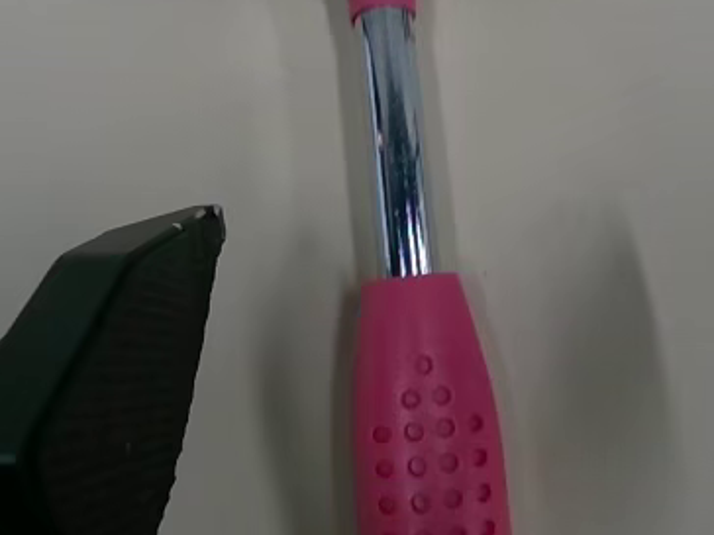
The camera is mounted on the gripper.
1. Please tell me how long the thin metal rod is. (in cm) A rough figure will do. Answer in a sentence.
The longest measurement of the thin metal rod is around 4 centimeters.
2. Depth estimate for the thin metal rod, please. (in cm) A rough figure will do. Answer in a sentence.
The scene depth at the thin metal rod is 13 centimeters.
